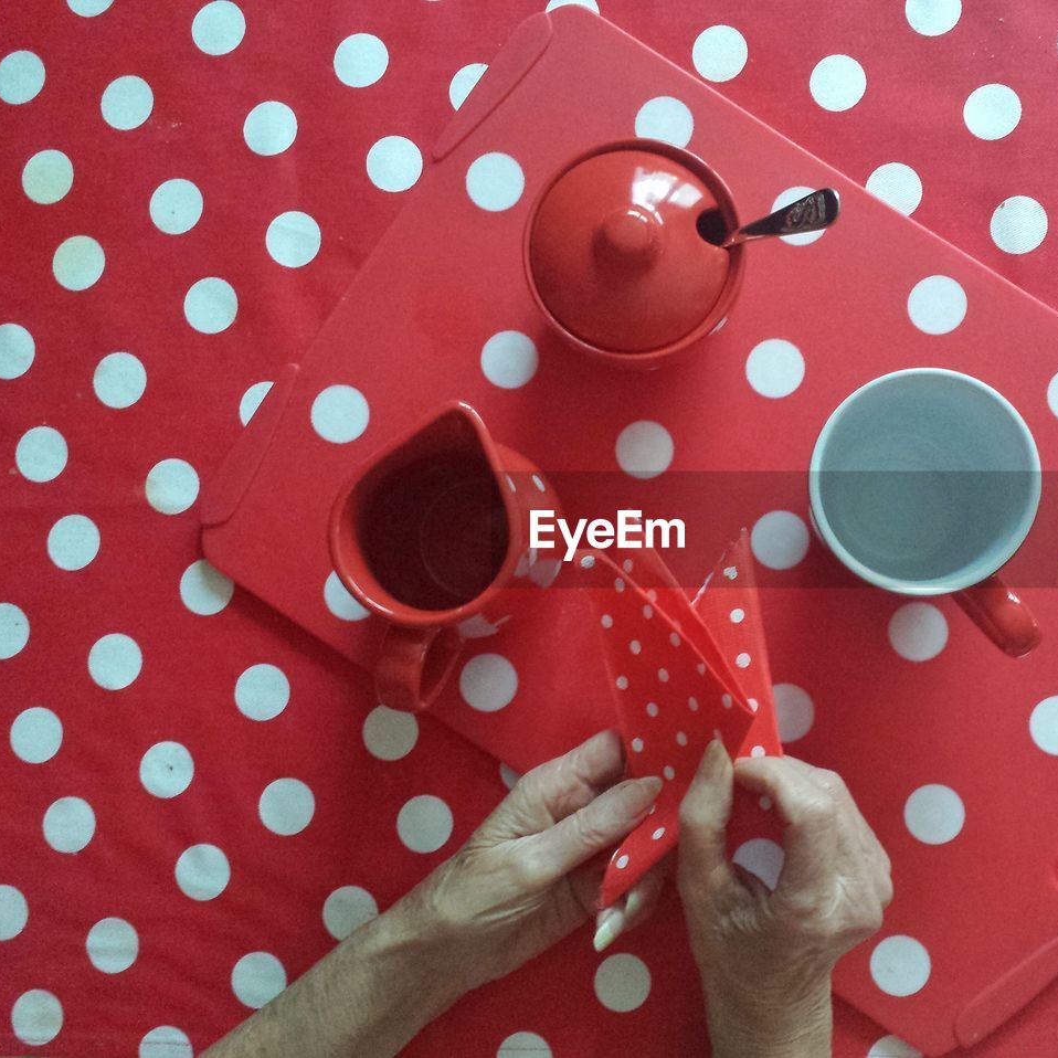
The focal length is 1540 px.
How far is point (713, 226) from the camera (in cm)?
60.8
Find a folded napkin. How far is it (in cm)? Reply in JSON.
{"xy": [677, 680], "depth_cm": 59.3}
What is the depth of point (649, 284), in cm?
59.2
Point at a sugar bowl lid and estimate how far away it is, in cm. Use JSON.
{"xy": [632, 247], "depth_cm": 57.6}
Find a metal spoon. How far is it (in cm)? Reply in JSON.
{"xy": [792, 218], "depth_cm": 57.9}
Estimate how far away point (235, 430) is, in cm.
69.7
